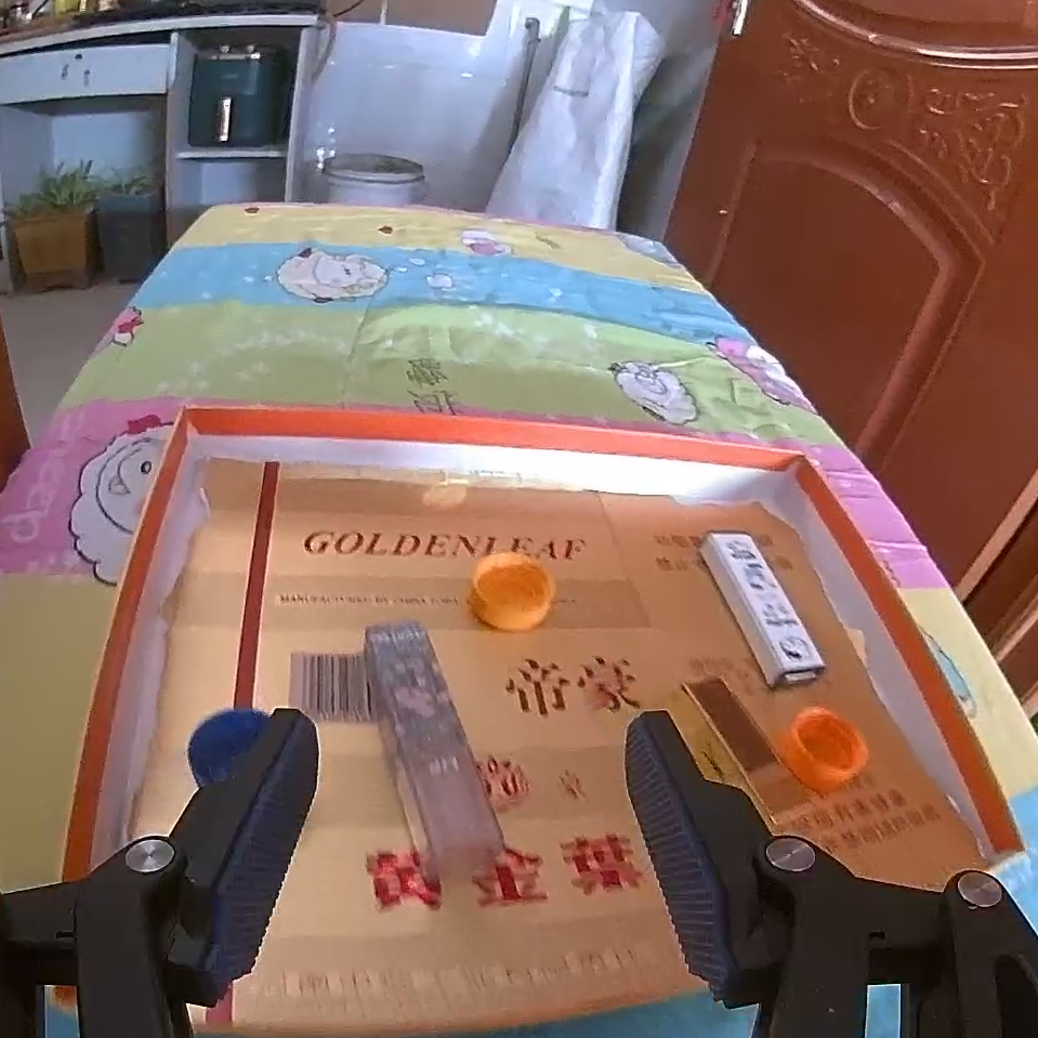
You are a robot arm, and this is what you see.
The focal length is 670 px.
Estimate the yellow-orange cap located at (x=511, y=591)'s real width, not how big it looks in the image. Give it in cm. 3.2
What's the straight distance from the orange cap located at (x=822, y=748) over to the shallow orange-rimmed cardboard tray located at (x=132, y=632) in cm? 23.7
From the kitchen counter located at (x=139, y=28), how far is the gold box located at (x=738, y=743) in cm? 177.6
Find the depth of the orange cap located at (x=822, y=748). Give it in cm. 20.9
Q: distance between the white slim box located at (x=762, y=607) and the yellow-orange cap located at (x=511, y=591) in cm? 10.5
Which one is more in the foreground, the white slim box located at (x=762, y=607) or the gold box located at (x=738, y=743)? gold box
